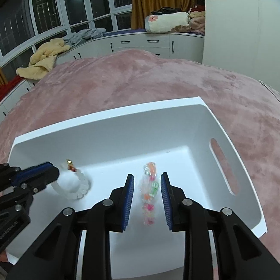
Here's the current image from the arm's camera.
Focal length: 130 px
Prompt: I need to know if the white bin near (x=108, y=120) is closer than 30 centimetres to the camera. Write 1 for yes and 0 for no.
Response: 1

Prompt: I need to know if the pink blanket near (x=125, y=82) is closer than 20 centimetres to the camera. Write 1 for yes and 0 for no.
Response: 0

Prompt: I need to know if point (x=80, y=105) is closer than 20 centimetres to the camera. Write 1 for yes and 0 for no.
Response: 0

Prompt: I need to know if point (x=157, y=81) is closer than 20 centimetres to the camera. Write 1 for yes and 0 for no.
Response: 0

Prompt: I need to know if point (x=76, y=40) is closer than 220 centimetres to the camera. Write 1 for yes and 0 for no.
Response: 1

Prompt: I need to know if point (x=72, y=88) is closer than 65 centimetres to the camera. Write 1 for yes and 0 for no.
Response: 1

